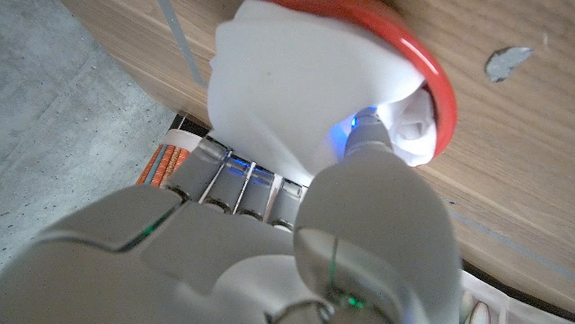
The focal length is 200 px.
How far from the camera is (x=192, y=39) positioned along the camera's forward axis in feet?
0.760

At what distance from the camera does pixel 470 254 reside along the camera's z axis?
45.5cm

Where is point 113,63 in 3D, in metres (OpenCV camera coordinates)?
(-0.357, -0.201, 0.419)

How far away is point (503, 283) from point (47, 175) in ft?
3.635

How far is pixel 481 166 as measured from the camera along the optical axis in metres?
0.198

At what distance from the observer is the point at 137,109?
536mm

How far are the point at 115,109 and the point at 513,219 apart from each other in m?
0.744

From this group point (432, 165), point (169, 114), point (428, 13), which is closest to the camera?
point (428, 13)

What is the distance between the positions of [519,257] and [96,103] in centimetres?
85.2

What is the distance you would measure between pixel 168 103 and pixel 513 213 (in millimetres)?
663

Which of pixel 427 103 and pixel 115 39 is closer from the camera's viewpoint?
pixel 427 103

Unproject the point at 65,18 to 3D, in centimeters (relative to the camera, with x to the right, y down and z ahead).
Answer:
(-34.5, -21.6, 31.5)

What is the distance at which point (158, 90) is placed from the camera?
0.448m

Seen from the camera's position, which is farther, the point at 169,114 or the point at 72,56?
the point at 169,114

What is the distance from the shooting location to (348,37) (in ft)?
0.255

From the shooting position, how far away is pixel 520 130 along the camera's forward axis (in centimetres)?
14.6

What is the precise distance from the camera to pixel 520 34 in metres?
0.103
